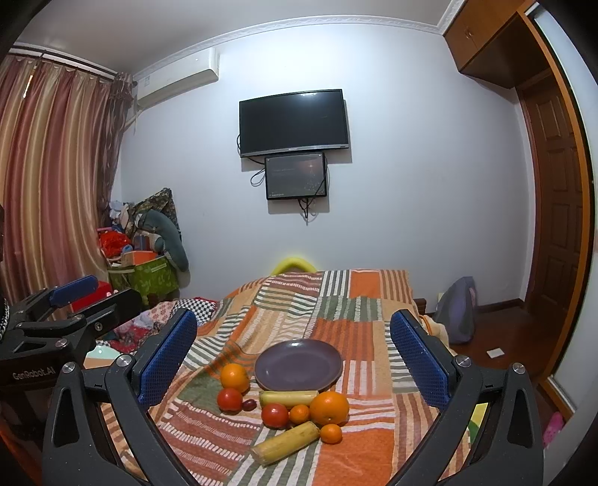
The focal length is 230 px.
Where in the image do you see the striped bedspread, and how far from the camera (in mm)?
(336, 310), 690 mm

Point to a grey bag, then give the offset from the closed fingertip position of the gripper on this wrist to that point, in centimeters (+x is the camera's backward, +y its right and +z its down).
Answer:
(458, 310), offset (-104.3, 106.6, 36.7)

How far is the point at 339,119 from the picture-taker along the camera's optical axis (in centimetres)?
130.4

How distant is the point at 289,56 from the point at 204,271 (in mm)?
1831

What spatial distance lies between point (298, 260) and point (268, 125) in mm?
943

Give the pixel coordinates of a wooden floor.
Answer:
[497, 336]

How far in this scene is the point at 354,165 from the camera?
4.645ft

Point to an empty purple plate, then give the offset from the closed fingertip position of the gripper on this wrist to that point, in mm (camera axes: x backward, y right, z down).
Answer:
(298, 363), offset (-345, 11, 225)

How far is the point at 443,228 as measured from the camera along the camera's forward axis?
4.537 ft

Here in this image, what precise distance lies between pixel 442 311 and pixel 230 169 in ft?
5.87

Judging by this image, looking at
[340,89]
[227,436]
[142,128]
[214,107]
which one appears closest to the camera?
[227,436]

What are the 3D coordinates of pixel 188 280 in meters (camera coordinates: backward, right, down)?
(-1.786, -0.868, 0.273)

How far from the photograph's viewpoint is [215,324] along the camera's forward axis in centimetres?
71.7

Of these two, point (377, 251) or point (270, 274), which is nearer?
point (377, 251)

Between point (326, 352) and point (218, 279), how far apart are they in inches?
55.35

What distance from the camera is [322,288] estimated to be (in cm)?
80.1

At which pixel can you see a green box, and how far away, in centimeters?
[149,279], 140.5 centimeters

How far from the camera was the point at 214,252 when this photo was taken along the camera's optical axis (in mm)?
1695

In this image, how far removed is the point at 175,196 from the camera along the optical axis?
166.7 centimetres

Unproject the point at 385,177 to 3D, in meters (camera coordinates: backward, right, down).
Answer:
(-1.395, 0.617, -0.465)

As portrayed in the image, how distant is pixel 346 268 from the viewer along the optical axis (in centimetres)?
155.5

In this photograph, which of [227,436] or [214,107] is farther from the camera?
[214,107]
